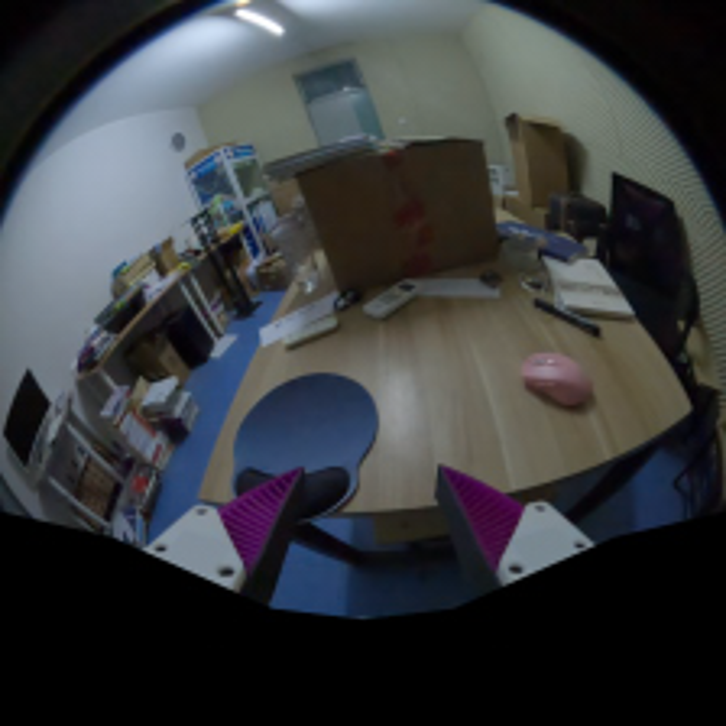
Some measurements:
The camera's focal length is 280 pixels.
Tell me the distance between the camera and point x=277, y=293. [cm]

Roughly 276.1 cm from the viewpoint.

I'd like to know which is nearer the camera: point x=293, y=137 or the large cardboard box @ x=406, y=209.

That's the large cardboard box @ x=406, y=209.

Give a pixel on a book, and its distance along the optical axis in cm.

x=585, y=293, 41.9 cm

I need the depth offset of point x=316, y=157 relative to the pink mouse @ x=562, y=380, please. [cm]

Point x=316, y=157 is 18.4 cm farther back.

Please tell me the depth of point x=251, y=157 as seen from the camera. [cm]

Roughly 275.7 cm.

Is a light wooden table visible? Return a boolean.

True

